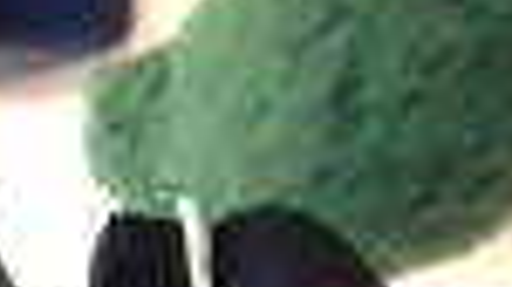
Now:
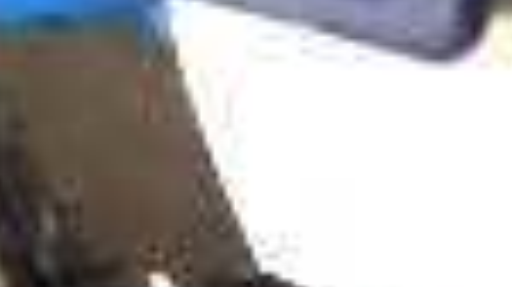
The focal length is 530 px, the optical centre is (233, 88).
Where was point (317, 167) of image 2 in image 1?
[51, 230]
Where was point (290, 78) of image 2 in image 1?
[19, 165]
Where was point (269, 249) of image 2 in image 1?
out of view
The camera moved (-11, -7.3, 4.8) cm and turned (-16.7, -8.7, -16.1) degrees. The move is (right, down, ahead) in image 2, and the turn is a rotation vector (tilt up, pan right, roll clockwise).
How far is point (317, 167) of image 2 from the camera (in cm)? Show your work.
Match in image 1: (51, 230)
Lens distortion: too large to triangulate
Depth by eye ~ 27.0 cm
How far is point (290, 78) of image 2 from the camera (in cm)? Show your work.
Match in image 1: (19, 165)
Lens distortion: too large to triangulate
Depth by eye ~ 28.1 cm
